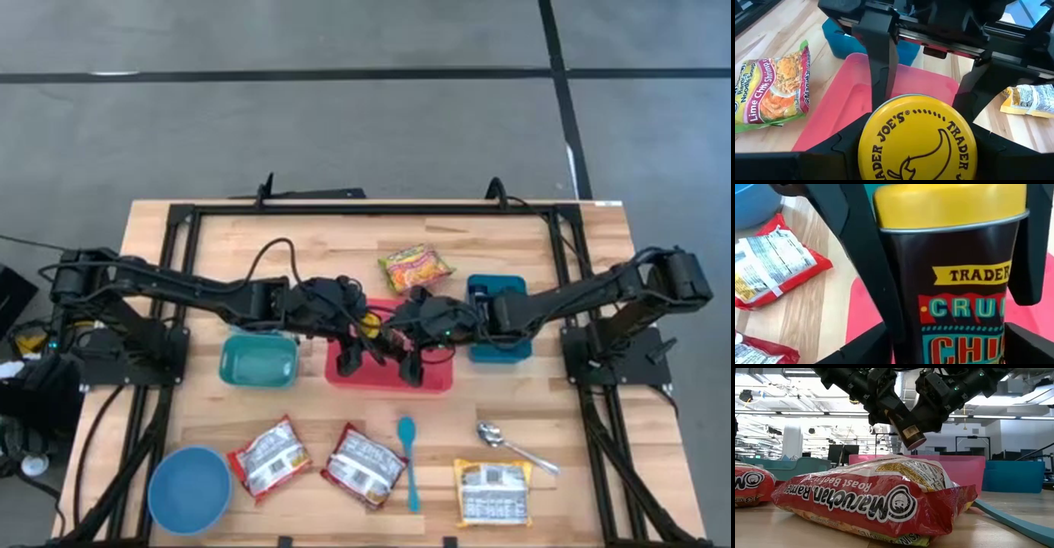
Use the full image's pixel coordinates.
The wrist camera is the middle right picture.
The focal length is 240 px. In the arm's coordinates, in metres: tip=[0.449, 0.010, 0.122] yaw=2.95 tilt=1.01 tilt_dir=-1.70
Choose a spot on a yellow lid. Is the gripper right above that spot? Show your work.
Yellow lid: at (951, 202)
Going straight down, the gripper lands at: (949, 332)
Offset right in the picture ≈ 0.002 m
Offset up in the picture ≈ 0.001 m
Picture right, in the arm's axes = (cos(yaw), sin(yaw)) = (cos(2.95), sin(2.95)) = (-0.982, 0.190)
Picture up, in the arm's axes = (-sin(yaw), cos(yaw)) = (-0.190, -0.982)
Move = offset right × picture right + offset up × picture up = 0.002 × (-0.982, 0.190) + 0.001 × (-0.190, -0.982) = (-0.002, -0.001) m
Target = tip + move = (0.449, 0.010) + (-0.002, -0.001) = (0.447, 0.009) m
Distance to move = √((-0.002)² + (-0.001)²) = 0.002 m
Lined up (within 0.02 m)? 0.002 < 0.02, so yes
